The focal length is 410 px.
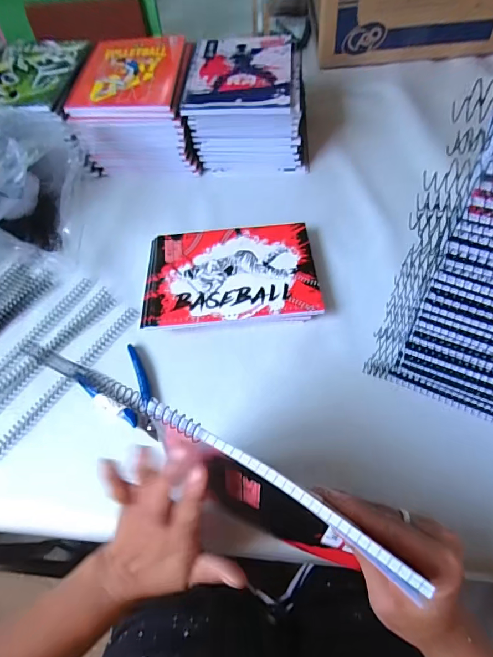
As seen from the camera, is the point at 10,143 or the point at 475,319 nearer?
the point at 475,319

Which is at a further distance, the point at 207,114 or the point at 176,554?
the point at 207,114

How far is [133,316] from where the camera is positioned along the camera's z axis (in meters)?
0.51

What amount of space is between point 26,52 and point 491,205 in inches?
29.04

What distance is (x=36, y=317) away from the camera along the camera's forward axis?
511 millimetres

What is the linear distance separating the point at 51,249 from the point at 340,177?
0.44m

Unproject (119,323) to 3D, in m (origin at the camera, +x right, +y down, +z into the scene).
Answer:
(-0.157, -0.006, 0.502)

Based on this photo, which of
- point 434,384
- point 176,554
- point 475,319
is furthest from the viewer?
point 434,384

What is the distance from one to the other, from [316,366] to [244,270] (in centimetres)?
15.0

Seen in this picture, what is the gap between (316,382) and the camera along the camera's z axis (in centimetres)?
44.9

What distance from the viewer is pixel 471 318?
342mm

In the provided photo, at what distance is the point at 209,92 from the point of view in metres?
0.57

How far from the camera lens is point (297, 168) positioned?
0.63 meters

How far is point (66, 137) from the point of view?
59.2 cm

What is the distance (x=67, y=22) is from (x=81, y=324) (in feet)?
1.84

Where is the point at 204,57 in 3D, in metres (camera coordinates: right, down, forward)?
(-0.064, -0.411, 0.618)

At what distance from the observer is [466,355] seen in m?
0.38

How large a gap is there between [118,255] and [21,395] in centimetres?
21.3

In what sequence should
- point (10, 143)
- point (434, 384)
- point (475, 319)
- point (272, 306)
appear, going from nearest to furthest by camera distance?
1. point (475, 319)
2. point (434, 384)
3. point (272, 306)
4. point (10, 143)

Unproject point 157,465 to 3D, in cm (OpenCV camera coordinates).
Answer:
(-6.0, 9.2, 27.3)

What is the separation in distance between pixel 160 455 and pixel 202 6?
1240 millimetres

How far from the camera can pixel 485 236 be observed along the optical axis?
0.27 meters
